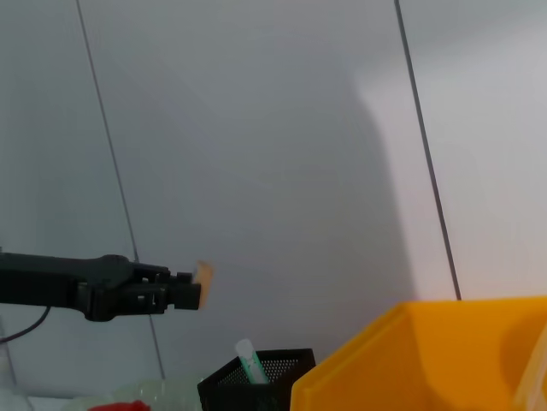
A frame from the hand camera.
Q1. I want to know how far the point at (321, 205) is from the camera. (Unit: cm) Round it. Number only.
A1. 53

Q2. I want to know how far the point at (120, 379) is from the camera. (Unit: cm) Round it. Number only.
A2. 74

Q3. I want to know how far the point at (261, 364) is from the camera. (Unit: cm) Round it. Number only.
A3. 46

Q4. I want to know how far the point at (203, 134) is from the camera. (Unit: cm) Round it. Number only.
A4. 59

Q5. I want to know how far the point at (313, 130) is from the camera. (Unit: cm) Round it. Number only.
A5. 52

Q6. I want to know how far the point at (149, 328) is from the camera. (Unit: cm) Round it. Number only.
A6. 69

